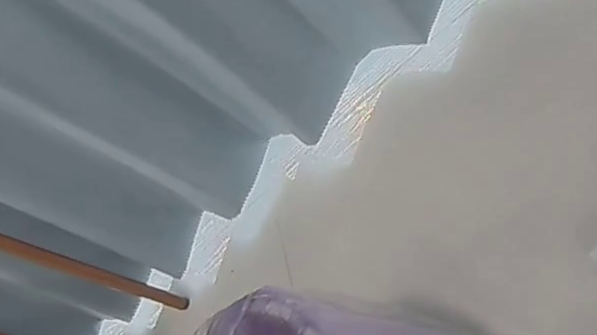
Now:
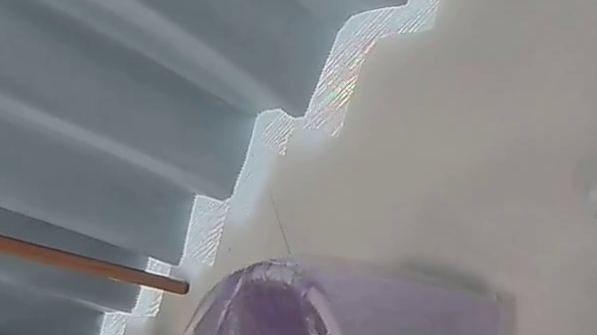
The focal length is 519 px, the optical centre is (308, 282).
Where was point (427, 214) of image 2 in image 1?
[431, 255]
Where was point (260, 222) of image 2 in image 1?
[264, 246]
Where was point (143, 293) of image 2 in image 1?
[143, 305]
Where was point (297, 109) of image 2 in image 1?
[310, 138]
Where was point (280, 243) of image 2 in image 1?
[282, 271]
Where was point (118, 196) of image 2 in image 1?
[127, 207]
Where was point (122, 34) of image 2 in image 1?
[146, 49]
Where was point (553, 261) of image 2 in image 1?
[550, 313]
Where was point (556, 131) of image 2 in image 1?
[563, 185]
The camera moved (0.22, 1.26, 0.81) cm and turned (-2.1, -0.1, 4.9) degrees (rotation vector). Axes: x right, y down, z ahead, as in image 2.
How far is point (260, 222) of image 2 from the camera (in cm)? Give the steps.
In image 1: (264, 246)
Lens distortion: small
Without the rotation = (264, 246) rotated by (2.1, 0.1, -4.9) degrees = (261, 231)
Shift in y = 231 − 222 = 9 px, too small to triangulate
Depth ≈ 84.8 cm
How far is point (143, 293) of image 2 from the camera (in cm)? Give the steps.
In image 1: (143, 305)
Lens distortion: small
Without the rotation = (143, 305) rotated by (2.1, 0.1, -4.9) degrees = (146, 300)
Shift in y = 300 − 293 = 7 px, too small to triangulate
Depth ≈ 110.2 cm
